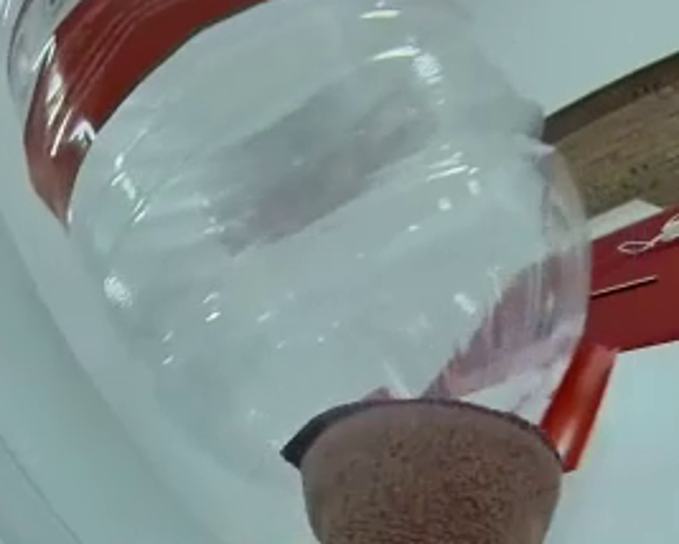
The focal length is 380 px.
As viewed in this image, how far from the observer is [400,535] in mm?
68

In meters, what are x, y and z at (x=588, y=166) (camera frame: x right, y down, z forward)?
(1.374, -0.694, 2.026)

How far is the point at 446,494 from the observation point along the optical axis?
73 millimetres

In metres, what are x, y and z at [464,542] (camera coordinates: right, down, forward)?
(0.026, 0.057, 0.065)

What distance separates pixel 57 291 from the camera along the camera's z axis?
38.7cm

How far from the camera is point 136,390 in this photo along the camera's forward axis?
38.7 centimetres

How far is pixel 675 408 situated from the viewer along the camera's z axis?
14.4 centimetres

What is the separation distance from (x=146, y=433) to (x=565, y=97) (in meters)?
2.421

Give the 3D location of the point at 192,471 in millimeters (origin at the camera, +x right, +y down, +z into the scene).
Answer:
(-169, 205, 372)

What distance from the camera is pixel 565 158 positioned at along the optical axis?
2084 millimetres

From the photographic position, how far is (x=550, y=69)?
6.428 ft

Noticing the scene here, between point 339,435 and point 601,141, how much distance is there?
98.21 inches

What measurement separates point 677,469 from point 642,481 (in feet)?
0.056

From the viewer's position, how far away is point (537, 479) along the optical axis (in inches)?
2.96

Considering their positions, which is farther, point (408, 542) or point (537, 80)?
point (537, 80)

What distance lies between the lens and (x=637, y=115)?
5.973ft

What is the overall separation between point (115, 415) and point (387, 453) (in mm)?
381

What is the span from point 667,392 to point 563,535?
110 millimetres

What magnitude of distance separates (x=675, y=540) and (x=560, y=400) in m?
0.070
